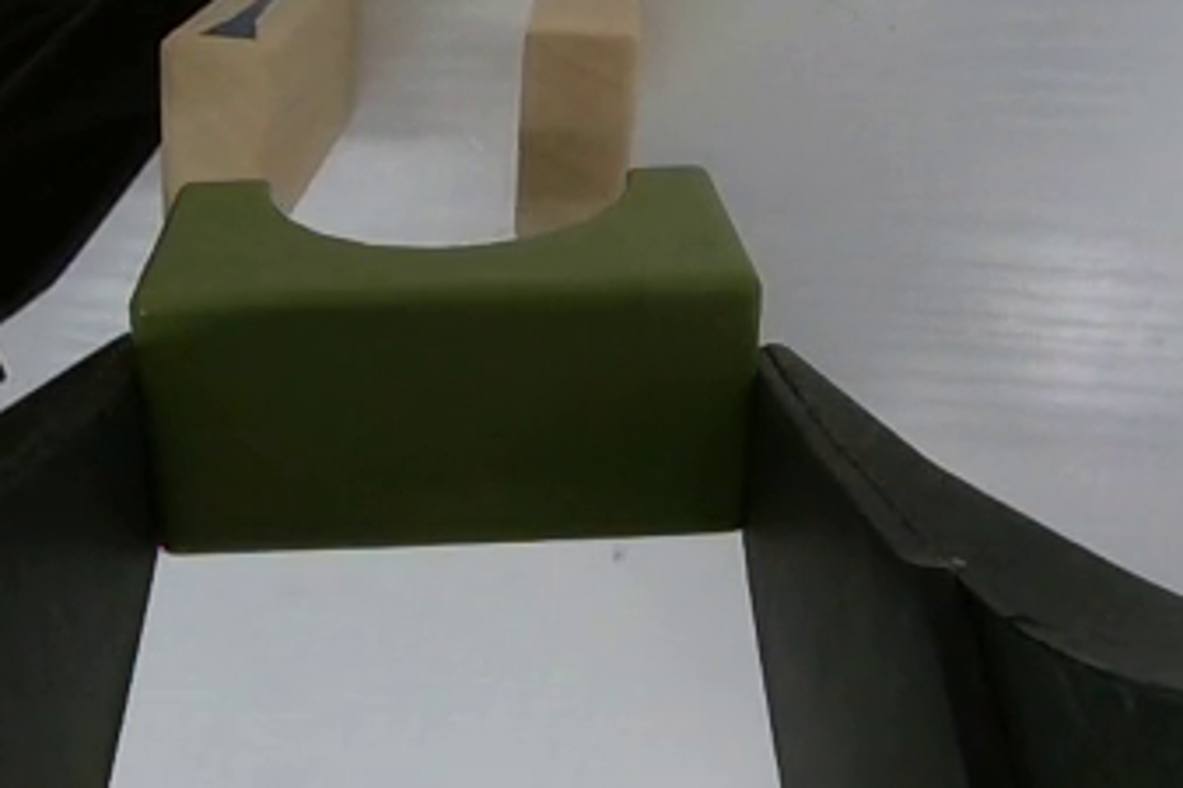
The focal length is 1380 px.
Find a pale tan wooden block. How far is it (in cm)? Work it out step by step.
Pixel: (582, 47)
Endpoints: (524, 86), (636, 95)
Size in pixels = √((636 − 524)² + (95 − 86)²) = 112 px
Actual size ≈ 1.4 cm
Depth = focal length × actual size / size in pixels = 1380 × 1.4 / 112 = 17.2 cm
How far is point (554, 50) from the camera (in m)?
0.172
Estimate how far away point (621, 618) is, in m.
0.269
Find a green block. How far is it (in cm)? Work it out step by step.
Pixel: (551, 383)
Endpoints: (139, 370), (758, 350)
Size in pixels = √((758 − 139)² + (370 − 350)²) = 619 px
Actual size ≈ 5.9 cm
Depth = focal length × actual size / size in pixels = 1380 × 5.9 / 619 = 13.2 cm
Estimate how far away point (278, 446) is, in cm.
13.3
